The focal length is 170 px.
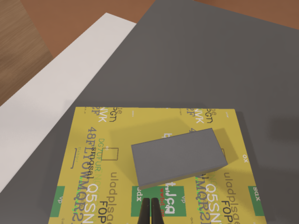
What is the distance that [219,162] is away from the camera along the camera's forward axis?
0.141 m

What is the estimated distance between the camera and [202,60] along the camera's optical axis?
281mm

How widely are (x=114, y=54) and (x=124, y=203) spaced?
21.8 centimetres

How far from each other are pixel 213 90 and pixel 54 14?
1502 millimetres

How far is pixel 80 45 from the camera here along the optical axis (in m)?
0.292

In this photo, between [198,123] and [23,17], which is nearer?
[198,123]

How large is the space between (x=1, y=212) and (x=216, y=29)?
39.7cm

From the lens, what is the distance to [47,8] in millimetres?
1340

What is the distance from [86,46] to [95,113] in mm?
156

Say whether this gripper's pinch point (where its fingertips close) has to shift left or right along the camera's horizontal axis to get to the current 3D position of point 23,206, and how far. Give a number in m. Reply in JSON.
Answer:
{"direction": "left", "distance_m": 0.126}

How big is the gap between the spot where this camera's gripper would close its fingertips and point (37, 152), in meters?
0.168

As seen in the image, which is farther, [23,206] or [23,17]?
[23,17]

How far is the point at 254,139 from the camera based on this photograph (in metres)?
0.218

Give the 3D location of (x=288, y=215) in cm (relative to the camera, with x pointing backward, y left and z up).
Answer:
(-17.8, -14.2, -10.5)

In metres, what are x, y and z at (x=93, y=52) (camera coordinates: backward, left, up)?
(-0.285, 0.092, 0.097)

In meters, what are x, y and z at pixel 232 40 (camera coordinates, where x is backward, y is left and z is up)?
(-0.308, -0.147, 0.127)

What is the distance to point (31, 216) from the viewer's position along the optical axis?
0.169 meters

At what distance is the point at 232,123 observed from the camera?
192mm

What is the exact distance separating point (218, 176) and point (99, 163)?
11.4 centimetres

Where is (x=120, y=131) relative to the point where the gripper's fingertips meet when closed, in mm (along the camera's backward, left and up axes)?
(-90, 31, 28)

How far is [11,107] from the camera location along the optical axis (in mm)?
229

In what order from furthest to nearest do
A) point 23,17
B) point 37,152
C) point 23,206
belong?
point 23,17 > point 37,152 > point 23,206

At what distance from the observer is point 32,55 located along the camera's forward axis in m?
0.555

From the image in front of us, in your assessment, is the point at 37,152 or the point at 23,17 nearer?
the point at 37,152

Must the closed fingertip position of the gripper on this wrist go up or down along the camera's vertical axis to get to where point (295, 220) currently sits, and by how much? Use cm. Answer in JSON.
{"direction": "down", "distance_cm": 6.1}

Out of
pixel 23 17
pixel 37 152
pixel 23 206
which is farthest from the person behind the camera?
pixel 23 17

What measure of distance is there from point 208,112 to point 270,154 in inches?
3.65
